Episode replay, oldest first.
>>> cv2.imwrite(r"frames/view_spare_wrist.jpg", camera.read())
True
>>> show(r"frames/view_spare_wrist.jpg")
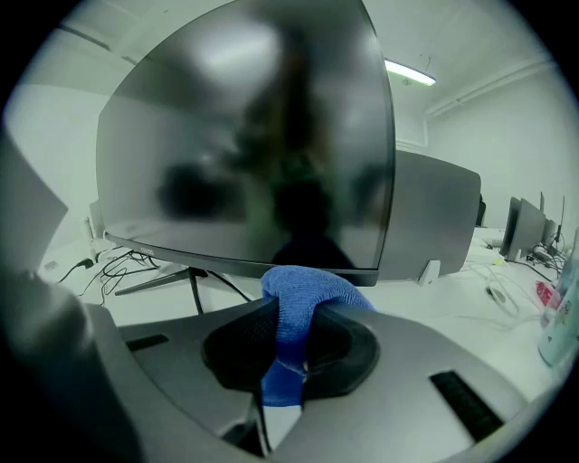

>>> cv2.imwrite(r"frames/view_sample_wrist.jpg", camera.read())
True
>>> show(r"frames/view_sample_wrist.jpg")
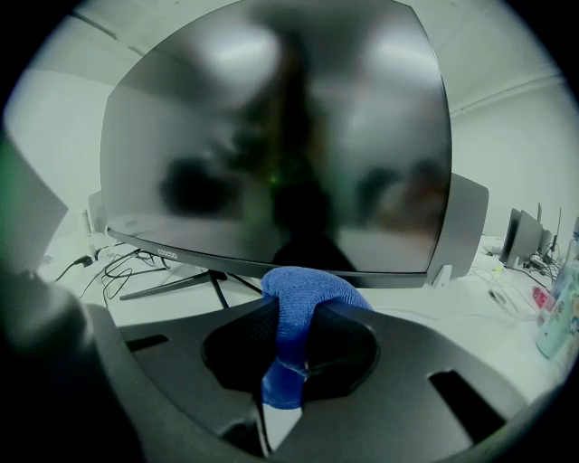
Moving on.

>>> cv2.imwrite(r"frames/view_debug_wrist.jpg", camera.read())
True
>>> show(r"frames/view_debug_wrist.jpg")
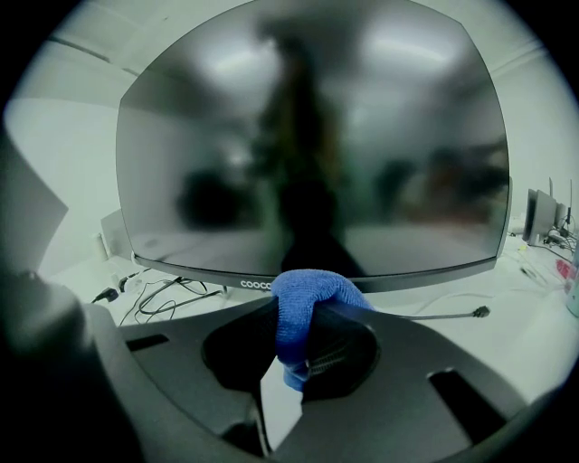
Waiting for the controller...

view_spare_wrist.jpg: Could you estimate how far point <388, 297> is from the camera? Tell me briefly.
Point <388, 297> sits about 19.8 centimeters away.
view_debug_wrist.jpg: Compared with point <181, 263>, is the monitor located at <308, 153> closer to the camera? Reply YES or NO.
YES
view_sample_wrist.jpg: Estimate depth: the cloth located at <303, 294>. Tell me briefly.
Close to 8.4 centimeters.
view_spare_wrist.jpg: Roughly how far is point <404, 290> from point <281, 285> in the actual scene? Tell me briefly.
Best guess: 25.8 centimeters.
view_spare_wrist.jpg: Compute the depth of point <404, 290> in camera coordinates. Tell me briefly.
Depth: 20.5 centimeters.
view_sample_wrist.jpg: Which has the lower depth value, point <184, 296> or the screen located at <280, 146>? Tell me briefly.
It's the screen located at <280, 146>.
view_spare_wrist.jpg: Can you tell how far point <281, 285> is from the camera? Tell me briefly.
Somewhere near 9.4 centimeters.
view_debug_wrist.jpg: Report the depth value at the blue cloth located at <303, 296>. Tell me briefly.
I'd estimate 8.5 centimeters.
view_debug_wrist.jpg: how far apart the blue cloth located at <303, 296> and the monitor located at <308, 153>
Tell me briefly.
Approximately 9.6 centimeters.
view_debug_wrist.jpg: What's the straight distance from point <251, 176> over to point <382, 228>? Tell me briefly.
Best guess: 10.9 centimeters.
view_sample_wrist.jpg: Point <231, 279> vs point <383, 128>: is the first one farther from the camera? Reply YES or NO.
YES
